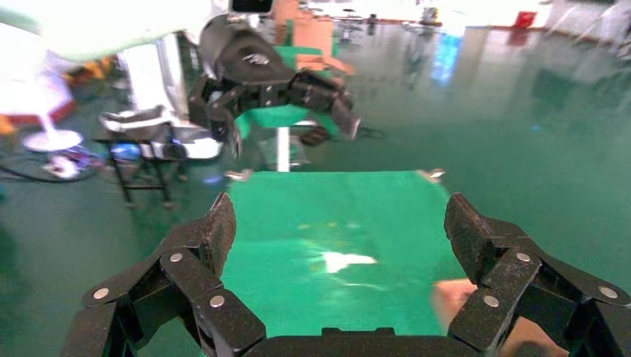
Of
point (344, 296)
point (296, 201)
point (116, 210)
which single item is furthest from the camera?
point (116, 210)

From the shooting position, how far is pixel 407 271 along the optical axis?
63.2 cm

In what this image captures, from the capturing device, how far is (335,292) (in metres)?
0.58

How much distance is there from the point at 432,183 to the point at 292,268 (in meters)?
0.49

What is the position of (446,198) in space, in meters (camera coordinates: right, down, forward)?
(0.337, 0.042, 0.847)

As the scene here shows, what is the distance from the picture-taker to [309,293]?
0.58m

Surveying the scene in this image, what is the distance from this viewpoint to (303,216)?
755mm

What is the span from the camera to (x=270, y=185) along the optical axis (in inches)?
33.53

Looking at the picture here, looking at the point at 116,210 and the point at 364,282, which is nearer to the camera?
the point at 364,282

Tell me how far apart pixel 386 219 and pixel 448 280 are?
19.6cm

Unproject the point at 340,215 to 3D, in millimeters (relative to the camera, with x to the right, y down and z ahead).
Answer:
(54, 78, 767)

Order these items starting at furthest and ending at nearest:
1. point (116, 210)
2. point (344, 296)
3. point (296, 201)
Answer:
1. point (116, 210)
2. point (296, 201)
3. point (344, 296)

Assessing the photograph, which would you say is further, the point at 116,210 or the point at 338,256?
the point at 116,210

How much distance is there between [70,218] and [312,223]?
5.437 ft

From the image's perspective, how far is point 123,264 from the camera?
58.89 inches

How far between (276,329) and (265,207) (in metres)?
0.32

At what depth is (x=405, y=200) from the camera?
0.82 m

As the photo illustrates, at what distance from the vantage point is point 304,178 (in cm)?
88.5

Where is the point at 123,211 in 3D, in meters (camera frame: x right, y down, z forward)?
(-1.080, 0.164, 1.797)

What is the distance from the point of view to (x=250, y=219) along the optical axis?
74.0 centimetres

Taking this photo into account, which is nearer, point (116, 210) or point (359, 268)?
point (359, 268)

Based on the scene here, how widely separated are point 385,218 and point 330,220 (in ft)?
0.44

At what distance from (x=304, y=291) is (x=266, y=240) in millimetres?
151
